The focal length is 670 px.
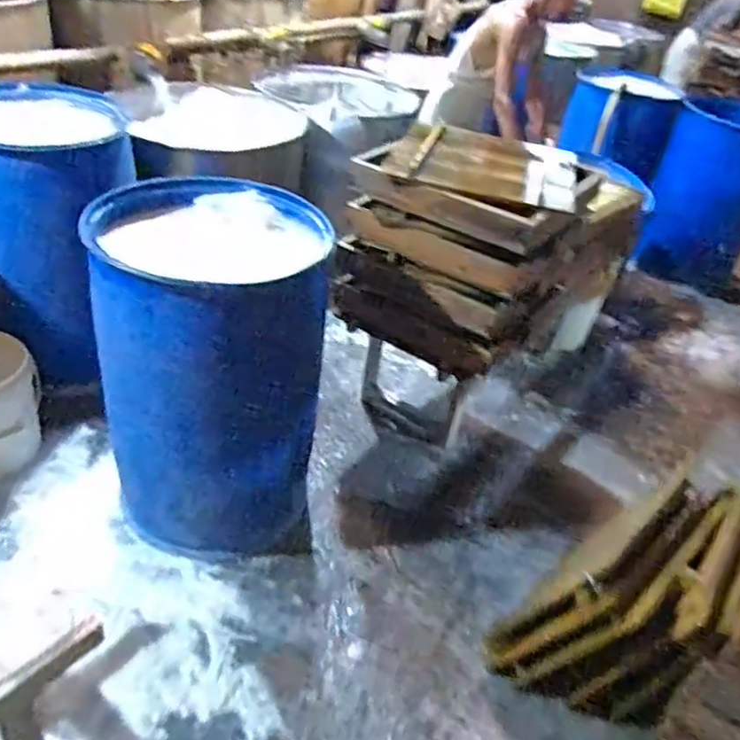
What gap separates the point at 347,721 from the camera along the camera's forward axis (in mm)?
1596

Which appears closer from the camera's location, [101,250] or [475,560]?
[101,250]

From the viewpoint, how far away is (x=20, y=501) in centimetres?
195.6

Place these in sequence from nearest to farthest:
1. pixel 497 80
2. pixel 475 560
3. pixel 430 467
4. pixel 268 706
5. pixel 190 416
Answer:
1. pixel 268 706
2. pixel 190 416
3. pixel 475 560
4. pixel 430 467
5. pixel 497 80

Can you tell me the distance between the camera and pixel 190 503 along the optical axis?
184.2 centimetres

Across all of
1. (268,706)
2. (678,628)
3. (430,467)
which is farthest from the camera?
(430,467)

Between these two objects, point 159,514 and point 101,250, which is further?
point 159,514

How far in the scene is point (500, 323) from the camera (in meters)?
1.865

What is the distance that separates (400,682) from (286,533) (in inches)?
21.38

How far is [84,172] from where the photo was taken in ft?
7.095

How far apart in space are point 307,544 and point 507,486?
74.8cm

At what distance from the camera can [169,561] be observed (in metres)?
1.852

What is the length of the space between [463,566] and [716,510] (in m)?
0.705

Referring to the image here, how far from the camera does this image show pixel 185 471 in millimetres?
1812

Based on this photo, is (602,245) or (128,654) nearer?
(128,654)

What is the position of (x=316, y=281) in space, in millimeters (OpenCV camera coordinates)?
(-138, -230, 1735)

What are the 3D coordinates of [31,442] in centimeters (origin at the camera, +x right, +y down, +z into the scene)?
(-105.8, 22.7, 209.3)

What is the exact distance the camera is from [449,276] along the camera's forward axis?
6.186 feet

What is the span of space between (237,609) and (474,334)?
3.298ft

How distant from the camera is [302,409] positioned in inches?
75.47

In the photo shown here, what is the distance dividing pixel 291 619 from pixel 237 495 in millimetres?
367

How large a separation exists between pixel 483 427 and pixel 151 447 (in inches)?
46.40

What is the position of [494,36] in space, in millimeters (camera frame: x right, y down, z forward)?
(461, -1229, 2468)
